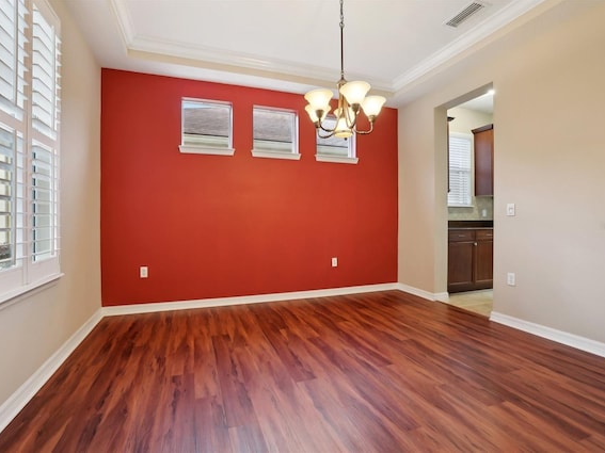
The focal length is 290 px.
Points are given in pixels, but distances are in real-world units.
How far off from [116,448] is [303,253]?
2857 mm

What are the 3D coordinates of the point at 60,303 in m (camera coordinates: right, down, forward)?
(-1.80, 0.57, 2.12)

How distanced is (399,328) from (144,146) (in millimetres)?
3380

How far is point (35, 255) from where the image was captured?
69.5 inches

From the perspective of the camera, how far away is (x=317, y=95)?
2.19 metres

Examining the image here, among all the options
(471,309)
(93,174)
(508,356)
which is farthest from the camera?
(471,309)

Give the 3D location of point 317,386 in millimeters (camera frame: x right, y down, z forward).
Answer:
(93, 1020, 1854)

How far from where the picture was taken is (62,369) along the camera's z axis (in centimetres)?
200

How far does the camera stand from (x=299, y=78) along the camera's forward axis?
140 inches

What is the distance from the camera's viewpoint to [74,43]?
235 cm

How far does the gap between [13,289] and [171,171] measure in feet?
6.88

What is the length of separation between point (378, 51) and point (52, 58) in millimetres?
2955

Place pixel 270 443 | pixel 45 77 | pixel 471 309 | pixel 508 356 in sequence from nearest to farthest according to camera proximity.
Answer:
1. pixel 270 443
2. pixel 45 77
3. pixel 508 356
4. pixel 471 309

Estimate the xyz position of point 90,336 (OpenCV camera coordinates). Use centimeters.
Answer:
(-193, 100, 260)

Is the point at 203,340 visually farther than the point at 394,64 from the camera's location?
No

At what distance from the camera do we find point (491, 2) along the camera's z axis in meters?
2.48

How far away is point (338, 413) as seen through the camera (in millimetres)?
1595

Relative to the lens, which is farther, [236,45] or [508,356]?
[236,45]

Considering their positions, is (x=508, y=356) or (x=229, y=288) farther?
(x=229, y=288)

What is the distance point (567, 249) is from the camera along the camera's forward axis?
8.30 ft

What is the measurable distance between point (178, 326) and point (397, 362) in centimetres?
206

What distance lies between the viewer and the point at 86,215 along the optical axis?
2.75 m

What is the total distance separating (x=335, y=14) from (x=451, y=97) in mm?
1830
